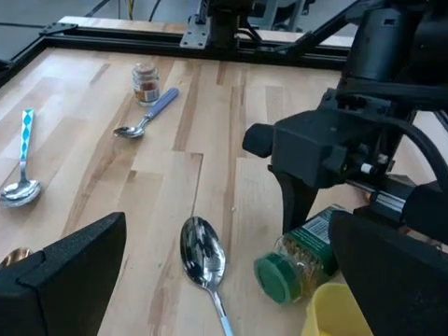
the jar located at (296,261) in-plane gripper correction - Right 6.9 centimeters, down 10.0 centimeters.
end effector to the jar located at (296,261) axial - 11.2 centimeters.
